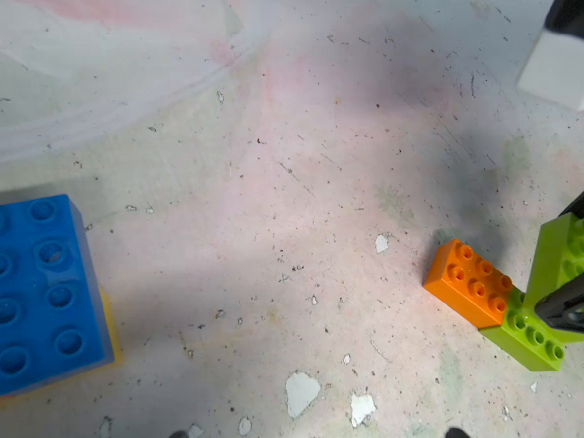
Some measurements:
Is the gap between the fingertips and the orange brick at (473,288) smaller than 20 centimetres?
yes
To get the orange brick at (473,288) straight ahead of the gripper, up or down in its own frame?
down
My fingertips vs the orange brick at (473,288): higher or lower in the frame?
lower
